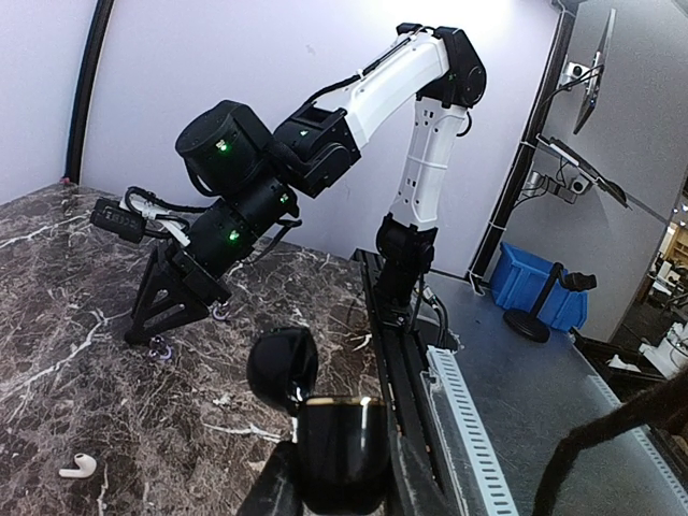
<question>Guess how far the black charging case at x=342, y=435 is from the lens.
[A] 71 mm
[B] 146 mm
[C] 300 mm</question>
<answer>A</answer>
<question>Taking the spot at x=184, y=296 as the closer one, how much farther is the spot at x=653, y=229?
[A] 711 mm
[B] 191 mm
[C] 1372 mm
[D] 369 mm</question>
<answer>A</answer>
<question>Work out how far the black charging case at x=342, y=435 is from the spot at x=353, y=455.</question>
<answer>5 mm</answer>
<question>Give the 3D distance separating the spot at x=463, y=385 and the spot at x=653, y=229.
[A] 129 mm
[B] 271 mm
[C] 1191 mm
[D] 568 mm</question>
<answer>C</answer>
